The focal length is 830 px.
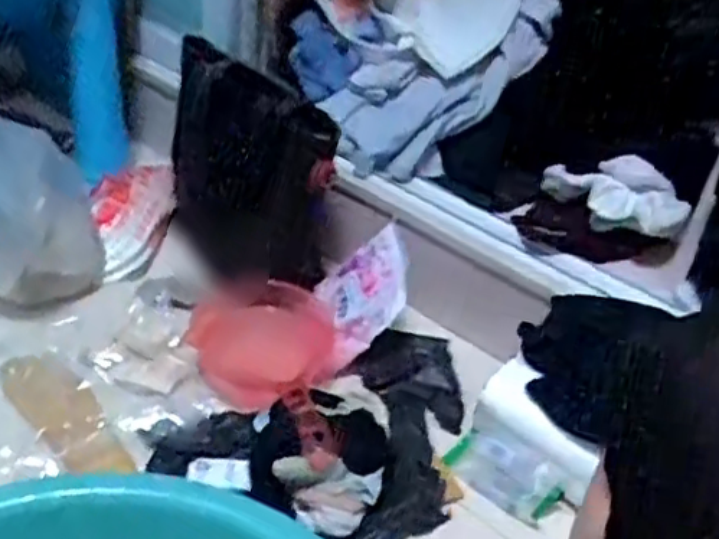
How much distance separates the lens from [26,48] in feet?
3.302

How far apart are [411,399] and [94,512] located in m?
0.410

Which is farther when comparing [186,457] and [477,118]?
[477,118]

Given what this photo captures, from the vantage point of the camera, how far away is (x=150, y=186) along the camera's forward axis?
1.057 meters

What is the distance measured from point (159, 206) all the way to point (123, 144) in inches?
3.98

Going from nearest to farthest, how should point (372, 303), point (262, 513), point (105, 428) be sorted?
point (262, 513), point (105, 428), point (372, 303)

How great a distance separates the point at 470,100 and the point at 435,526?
477mm

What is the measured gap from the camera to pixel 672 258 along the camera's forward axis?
0.876m

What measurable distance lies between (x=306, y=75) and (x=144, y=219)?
0.280m

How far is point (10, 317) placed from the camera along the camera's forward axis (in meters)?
0.944

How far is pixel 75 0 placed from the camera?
0.988m

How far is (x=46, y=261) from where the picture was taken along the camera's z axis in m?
0.919

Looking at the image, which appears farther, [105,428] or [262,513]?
[105,428]

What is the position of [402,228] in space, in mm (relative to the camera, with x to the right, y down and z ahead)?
(50, -48, 961)

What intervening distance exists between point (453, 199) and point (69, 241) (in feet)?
1.472

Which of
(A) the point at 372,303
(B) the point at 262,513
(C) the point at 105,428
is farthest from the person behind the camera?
(A) the point at 372,303

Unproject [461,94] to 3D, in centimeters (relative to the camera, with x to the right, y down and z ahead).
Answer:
(11.8, -20.1, 95.6)

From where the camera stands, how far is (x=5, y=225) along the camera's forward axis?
2.870ft

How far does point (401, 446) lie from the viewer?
81.5 centimetres

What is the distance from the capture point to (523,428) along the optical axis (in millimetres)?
811

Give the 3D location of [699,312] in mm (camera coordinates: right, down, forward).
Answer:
(345, 43, 854)

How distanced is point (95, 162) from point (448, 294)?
0.497 metres
